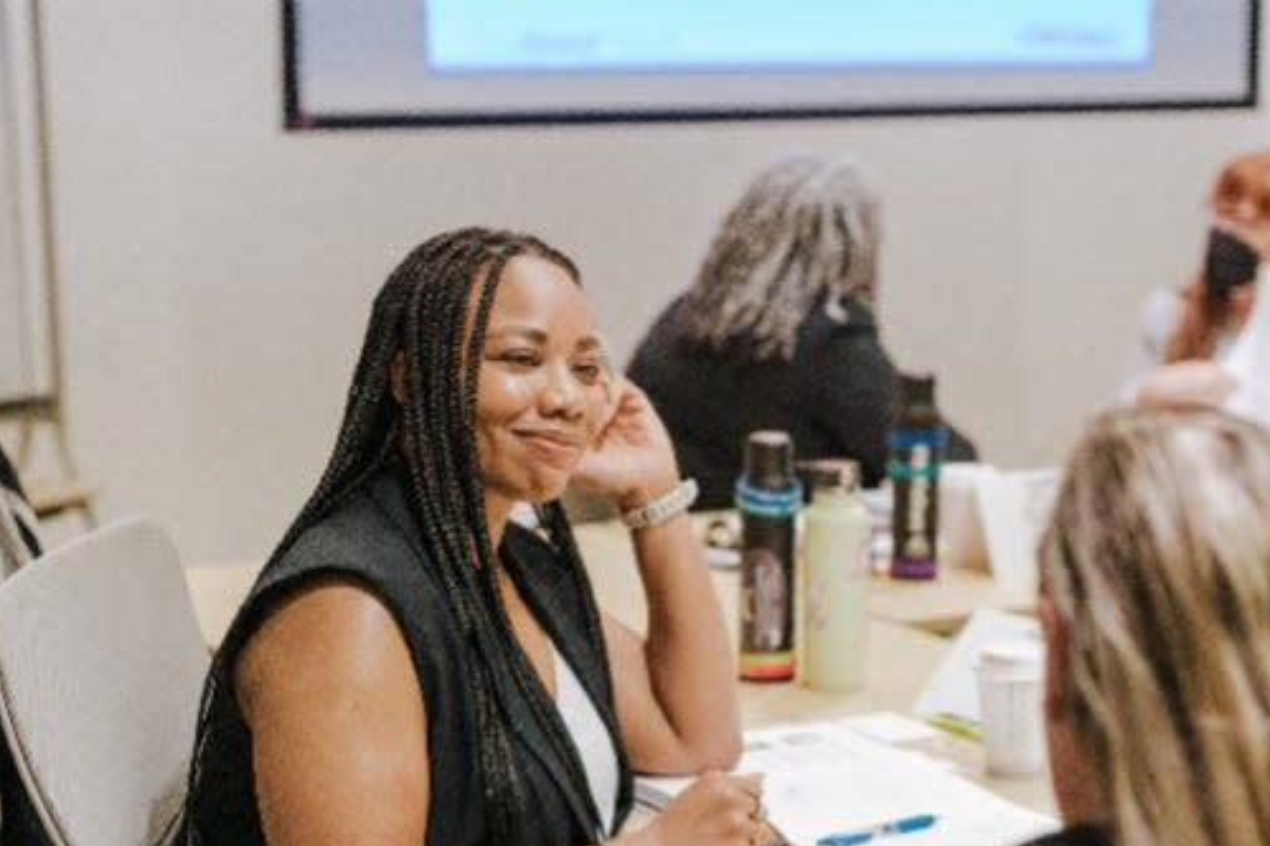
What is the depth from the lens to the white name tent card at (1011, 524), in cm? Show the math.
Opposite edges: (1018, 469), (1012, 597)
Physical size parallel to the image plane ≈ 16.1 cm
Apparent size = √((1018 − 1012)² + (597 − 469)²) = 128 px
Focal length ≈ 2530 px
Distance from the camera = focal length × physical size / apparent size = 2530 × 16.1 / 128 = 318.2 cm
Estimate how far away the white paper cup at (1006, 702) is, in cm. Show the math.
Opposite edges: (1009, 642), (1013, 778)
Physical size parallel to the image plane ≈ 12.2 cm
Apparent size = √((1013 − 1009)² + (778 − 642)²) = 136 px
Distance from the camera = focal length × physical size / apparent size = 2530 × 12.2 / 136 = 227.0 cm
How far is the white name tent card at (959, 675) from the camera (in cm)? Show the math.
Opposite edges: (1015, 611), (940, 724)
Physical size parallel to the image plane ≈ 13.7 cm
Apparent size = √((1015 − 940)² + (724 − 611)²) = 136 px
Distance from the camera = focal length × physical size / apparent size = 2530 × 13.7 / 136 = 254.9 cm
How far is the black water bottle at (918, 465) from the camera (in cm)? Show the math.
Opposite edges: (922, 374), (909, 581)
Physical size parallel to the image plane ≈ 25.7 cm
Apparent size = √((922 − 909)² + (581 − 374)²) = 207 px
Distance from the camera = focal length × physical size / apparent size = 2530 × 25.7 / 207 = 314.1 cm
